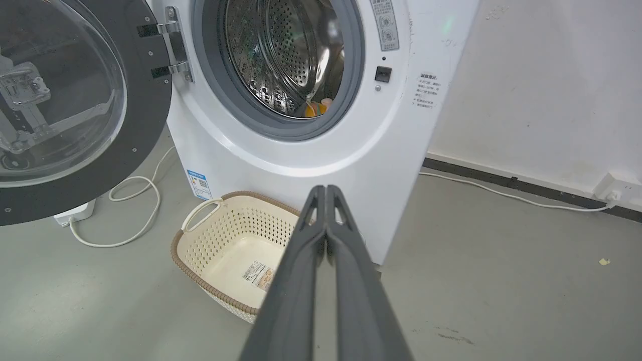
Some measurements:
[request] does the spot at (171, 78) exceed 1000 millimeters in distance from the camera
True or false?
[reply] false
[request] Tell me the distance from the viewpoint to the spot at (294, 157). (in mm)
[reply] 548 millimeters
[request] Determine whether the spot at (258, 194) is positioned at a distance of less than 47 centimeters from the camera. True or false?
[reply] false
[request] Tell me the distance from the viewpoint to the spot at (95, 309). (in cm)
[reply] 54.0 centimeters
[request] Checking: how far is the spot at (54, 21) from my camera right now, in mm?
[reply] 286 millimeters
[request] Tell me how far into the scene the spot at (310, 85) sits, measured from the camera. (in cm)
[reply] 84.6 centimeters
